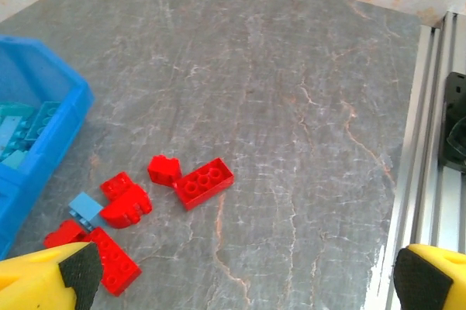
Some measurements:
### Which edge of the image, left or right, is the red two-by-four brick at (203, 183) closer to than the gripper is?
left

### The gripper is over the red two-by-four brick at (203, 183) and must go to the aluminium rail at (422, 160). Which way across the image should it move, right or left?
right

